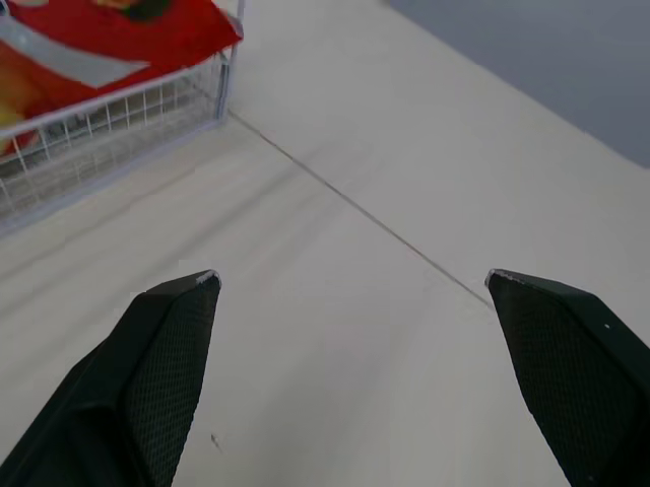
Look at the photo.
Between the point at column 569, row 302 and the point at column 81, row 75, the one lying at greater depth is the point at column 81, row 75.
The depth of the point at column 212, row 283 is 97 millimeters.
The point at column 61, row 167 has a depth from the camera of 245 millimeters.
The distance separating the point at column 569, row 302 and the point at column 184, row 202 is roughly 253 millimeters.
